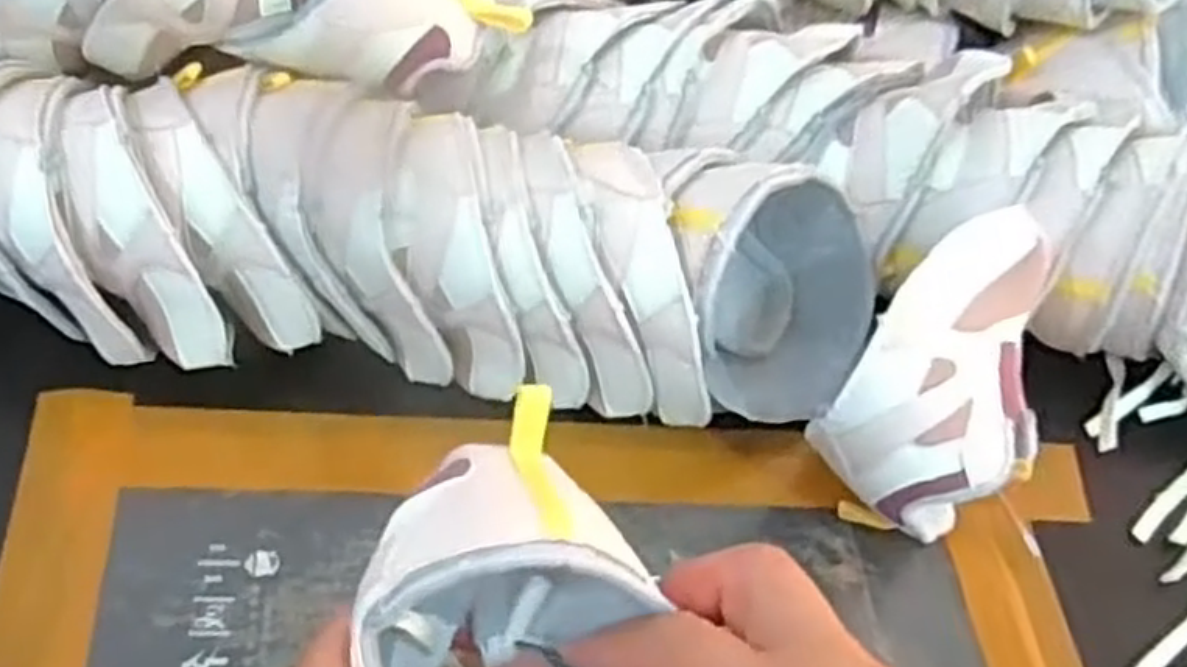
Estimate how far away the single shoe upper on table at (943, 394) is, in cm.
43.0
